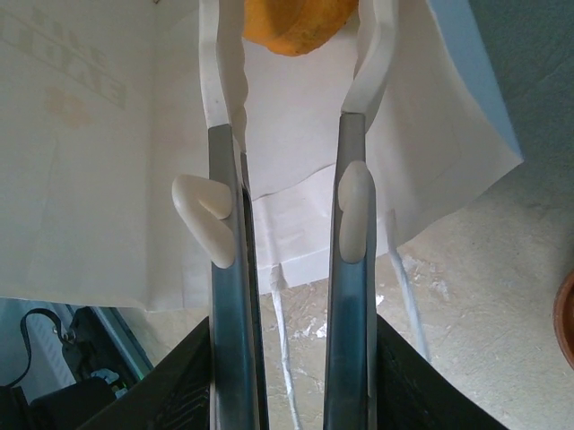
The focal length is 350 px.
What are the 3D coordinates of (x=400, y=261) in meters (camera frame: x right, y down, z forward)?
(0.059, 0.025, 0.184)

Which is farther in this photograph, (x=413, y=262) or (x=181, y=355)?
(x=413, y=262)

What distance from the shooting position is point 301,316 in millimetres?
220

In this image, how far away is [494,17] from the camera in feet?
0.529

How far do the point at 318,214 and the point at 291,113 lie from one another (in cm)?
6.7

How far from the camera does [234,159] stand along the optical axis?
95 millimetres

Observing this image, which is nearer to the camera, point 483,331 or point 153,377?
point 153,377

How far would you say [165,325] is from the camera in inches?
11.59

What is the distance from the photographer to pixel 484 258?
0.164 m

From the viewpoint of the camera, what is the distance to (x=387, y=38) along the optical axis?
0.088 metres

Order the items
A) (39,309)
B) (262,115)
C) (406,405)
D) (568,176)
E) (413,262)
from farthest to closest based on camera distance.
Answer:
(39,309)
(262,115)
(413,262)
(568,176)
(406,405)

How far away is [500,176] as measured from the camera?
159mm

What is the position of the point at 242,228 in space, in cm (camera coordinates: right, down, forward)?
(-1.1, 0.4, 8.7)

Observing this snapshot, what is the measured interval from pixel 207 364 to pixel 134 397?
21 millimetres

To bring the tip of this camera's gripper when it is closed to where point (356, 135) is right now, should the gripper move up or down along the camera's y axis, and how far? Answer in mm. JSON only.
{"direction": "up", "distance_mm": 52}

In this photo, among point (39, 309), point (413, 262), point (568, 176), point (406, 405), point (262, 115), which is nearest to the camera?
point (406, 405)

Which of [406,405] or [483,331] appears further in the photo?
[483,331]

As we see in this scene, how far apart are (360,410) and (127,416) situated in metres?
0.045

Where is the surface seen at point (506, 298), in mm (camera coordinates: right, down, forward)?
(100, 39, 159)

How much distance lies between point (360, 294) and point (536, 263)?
0.395 ft

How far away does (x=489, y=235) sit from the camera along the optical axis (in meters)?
0.163

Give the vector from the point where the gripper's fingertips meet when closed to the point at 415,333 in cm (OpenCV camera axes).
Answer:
(6.2, 2.7, 7.7)

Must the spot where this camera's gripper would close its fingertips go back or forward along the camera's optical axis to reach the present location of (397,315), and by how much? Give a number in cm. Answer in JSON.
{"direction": "forward", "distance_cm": 9.1}

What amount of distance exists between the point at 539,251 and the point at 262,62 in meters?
0.191

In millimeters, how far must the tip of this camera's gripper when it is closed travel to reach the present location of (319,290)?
119

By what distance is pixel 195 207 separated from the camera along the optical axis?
8.1cm

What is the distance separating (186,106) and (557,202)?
225 millimetres
